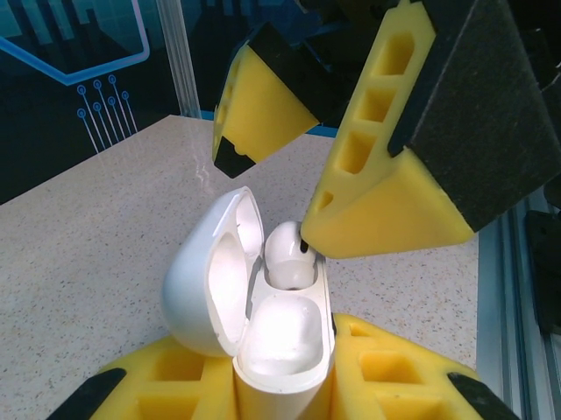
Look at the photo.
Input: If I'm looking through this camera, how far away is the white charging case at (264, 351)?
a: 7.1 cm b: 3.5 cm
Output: a: 7.1 cm
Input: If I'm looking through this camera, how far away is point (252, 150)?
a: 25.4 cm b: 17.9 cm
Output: b: 17.9 cm
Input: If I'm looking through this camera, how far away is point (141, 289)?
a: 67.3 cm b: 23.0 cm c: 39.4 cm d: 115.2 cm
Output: c: 39.4 cm
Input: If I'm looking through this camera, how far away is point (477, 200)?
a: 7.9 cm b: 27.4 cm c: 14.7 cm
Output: a: 7.9 cm
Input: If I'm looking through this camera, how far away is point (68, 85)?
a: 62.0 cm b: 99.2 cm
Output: a: 62.0 cm
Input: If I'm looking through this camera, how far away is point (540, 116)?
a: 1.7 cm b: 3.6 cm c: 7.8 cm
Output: c: 7.8 cm
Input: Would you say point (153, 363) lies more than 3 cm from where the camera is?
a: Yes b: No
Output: a: Yes
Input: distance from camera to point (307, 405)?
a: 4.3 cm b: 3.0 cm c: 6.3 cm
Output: c: 6.3 cm
